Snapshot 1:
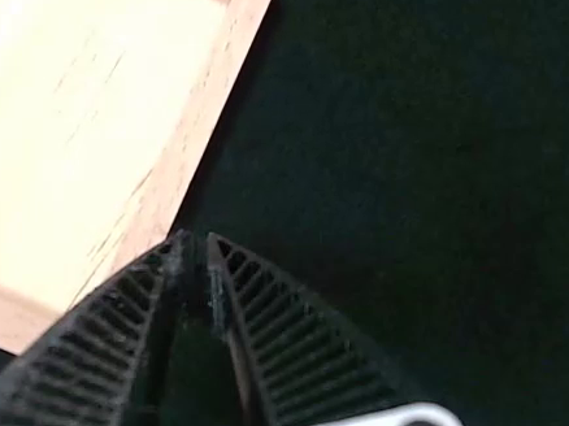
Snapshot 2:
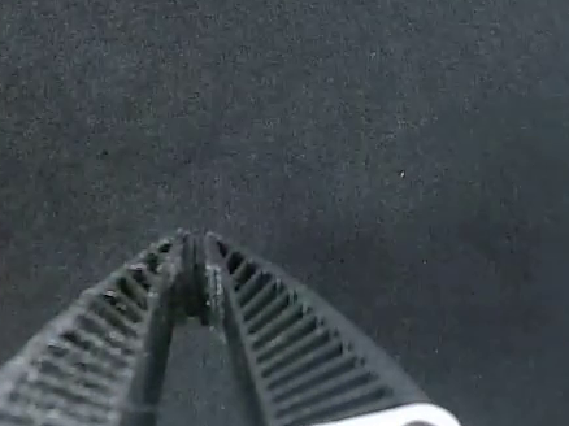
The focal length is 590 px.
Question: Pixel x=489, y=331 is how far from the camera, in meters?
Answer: Roughly 0.193 m

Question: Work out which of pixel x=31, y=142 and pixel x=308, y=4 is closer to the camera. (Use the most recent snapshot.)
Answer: Pixel x=31, y=142

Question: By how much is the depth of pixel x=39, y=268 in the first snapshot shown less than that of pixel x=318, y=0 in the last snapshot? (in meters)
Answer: 0.072 m

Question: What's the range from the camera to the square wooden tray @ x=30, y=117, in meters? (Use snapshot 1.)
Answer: Roughly 0.147 m

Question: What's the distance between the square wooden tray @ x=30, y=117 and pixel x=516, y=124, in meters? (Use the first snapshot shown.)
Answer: Roughly 0.144 m

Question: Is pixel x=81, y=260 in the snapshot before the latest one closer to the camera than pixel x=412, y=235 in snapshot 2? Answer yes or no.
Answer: Yes

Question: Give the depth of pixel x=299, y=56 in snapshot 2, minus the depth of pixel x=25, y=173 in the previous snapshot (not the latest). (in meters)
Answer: 0.063 m

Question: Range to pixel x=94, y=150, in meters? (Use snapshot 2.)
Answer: Roughly 0.185 m

